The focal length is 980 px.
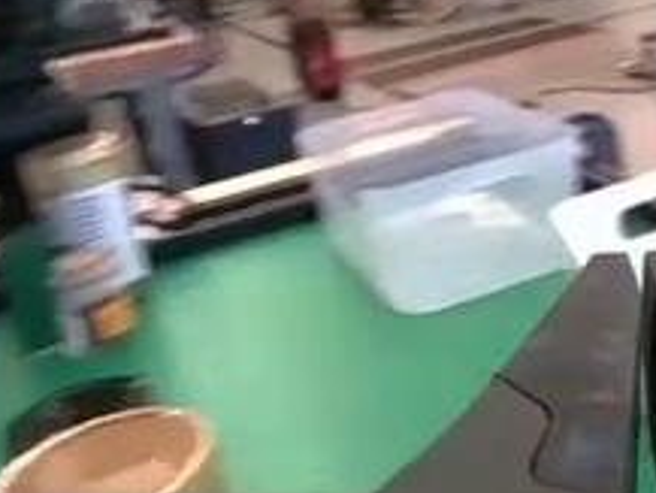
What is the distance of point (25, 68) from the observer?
67.0 centimetres

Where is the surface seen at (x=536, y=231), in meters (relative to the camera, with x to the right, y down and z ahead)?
(0.131, -0.009, 0.610)

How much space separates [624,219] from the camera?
1.646 feet

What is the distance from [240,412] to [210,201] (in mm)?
319

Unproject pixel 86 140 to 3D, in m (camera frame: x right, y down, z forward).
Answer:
(-0.154, -0.072, 0.688)

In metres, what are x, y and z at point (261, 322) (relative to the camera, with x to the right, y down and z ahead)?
(-0.037, 0.045, 0.640)

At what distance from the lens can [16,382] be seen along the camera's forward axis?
25.43 inches

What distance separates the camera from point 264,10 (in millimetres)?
5039

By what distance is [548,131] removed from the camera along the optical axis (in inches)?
24.38

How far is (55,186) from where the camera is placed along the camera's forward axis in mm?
670

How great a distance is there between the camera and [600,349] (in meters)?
0.08

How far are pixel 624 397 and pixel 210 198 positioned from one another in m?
0.77

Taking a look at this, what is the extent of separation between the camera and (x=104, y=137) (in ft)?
2.29

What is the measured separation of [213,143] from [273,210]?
1.76 m

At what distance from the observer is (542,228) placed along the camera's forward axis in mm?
610
